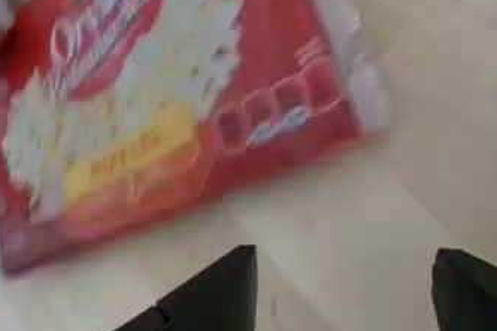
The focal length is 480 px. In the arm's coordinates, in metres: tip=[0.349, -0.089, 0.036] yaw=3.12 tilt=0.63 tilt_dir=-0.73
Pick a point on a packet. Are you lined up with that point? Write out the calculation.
Packet: pixel (182, 84)
Where the gripper would land if lowered vertically: (393, 249)
Gap right in the picture ≈ -0.065 m
Gap up in the picture ≈ 0.053 m
Picture right, in the arm's axes = (cos(yaw), sin(yaw)) = (cos(3.12), sin(3.12)) = (-1.000, 0.022)
Picture up, in the arm's axes = (-sin(yaw), cos(yaw)) = (-0.022, -1.000)
Move = gap right × picture right + gap up × picture up = -0.065 × (-1.000, 0.022) + 0.053 × (-0.022, -1.000) = (0.064, -0.054) m
Target = tip + move = (0.349, -0.089) + (0.064, -0.054) = (0.413, -0.143) m
Distance to move = √(0.064² + (-0.054)²) = 0.084 m
Lined up (within 0.02 m)? 0.084 ≥ 0.02, so no
